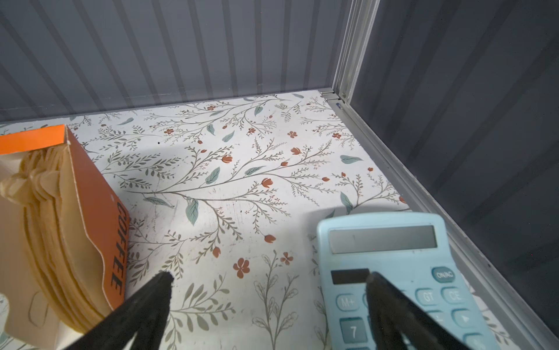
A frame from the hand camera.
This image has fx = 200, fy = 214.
Q1. Guess how far pixel (381, 321) is from the lens. No need to be exact. Tell me briefly.
A1. 3 inches.

Q2. Guess how far pixel (463, 199) is from the lens. No need to be exact. Tell me briefly.
A2. 10 inches.

Q3. Guess how far pixel (158, 281) is from the lens. No need to be exact. Tell me briefly.
A3. 3 inches.

Q4. Guess how far pixel (209, 129) is from the lens. No need to be exact. Tell me briefly.
A4. 13 inches.

Q5. Guess how far pixel (295, 263) is from the lens. No need to be exact. Tell me briefly.
A5. 8 inches.

Q6. Guess how far pixel (173, 115) is from the lens. No need to be exact. Tell me briefly.
A6. 15 inches.

Q7. What depth would a depth sensor at the camera report for pixel (60, 325)? No need to be exact. Tell me briefly.
A7. Roughly 6 inches from the viewpoint.

Q8. how far apart pixel (295, 263) and pixel (381, 321)
No need to be exact. Tell me briefly.
A8. Close to 5 inches.

